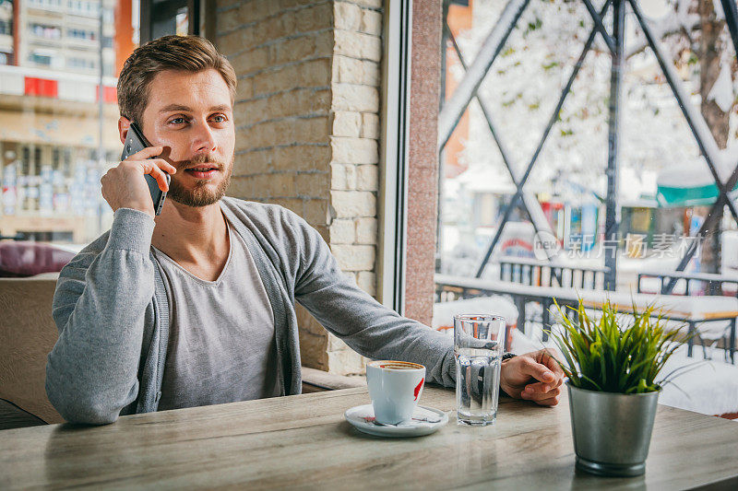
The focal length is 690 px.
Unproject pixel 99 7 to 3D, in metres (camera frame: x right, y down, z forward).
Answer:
(-1.11, -0.98, 2.87)

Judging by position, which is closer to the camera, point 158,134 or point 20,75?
point 158,134

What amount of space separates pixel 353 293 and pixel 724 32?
1116mm

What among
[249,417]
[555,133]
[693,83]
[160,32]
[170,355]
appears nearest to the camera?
[249,417]

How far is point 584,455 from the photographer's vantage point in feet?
2.87

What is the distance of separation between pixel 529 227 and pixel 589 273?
0.92ft

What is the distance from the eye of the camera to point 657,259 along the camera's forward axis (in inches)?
73.1

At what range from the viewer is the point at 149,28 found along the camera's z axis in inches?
110

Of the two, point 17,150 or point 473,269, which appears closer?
point 473,269

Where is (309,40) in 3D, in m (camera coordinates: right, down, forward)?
(-0.20, -0.68, 2.30)

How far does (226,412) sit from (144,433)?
146 mm

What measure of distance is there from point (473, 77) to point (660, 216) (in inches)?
35.1

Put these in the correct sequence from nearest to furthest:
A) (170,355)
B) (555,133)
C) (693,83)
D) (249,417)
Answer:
(249,417) < (170,355) < (693,83) < (555,133)

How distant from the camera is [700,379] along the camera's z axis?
182 cm

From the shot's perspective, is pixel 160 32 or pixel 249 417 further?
pixel 160 32

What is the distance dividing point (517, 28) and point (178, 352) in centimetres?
157

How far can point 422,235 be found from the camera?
2.51m

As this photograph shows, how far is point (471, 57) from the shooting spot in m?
2.46

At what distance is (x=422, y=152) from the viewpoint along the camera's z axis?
2496 mm

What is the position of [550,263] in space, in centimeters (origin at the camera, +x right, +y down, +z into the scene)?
(57, 6, 217)

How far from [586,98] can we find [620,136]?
0.18 metres

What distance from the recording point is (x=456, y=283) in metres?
2.54

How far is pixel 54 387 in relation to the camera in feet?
3.63
